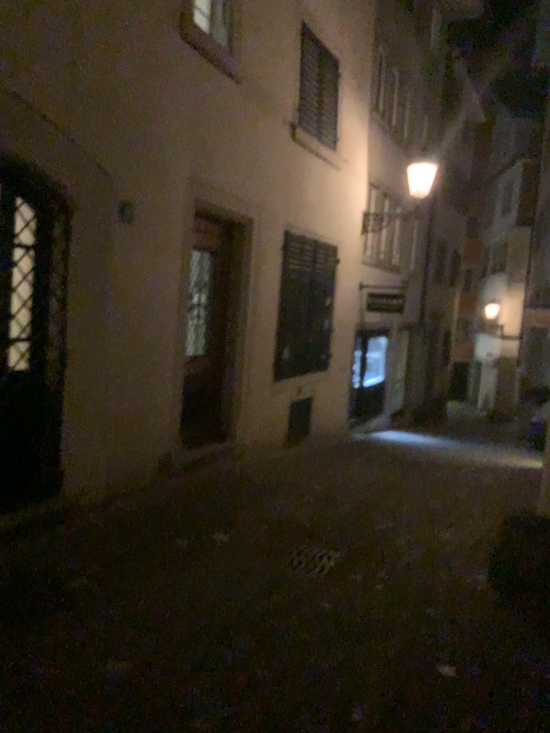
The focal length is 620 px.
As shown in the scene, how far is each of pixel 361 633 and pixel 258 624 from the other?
0.56 meters

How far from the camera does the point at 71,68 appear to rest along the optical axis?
416 centimetres

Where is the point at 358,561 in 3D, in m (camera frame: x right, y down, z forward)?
(0.61, 1.48, 4.50)

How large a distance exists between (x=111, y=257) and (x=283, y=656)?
3180mm

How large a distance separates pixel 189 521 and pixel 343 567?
4.20 ft

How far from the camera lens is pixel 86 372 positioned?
4.77m

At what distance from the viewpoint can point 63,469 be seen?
15.5 feet

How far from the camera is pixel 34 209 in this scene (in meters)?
4.32

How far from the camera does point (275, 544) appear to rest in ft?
15.6

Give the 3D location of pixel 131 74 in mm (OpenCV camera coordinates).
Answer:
(-1078, -2156, 4691)

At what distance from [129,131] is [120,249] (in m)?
0.90

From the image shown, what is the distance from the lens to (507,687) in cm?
288

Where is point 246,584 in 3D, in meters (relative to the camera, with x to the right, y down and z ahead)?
(-0.17, 1.43, 3.92)

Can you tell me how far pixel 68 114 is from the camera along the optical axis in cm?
423

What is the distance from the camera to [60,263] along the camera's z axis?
4543 millimetres

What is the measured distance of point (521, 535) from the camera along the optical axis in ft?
13.0
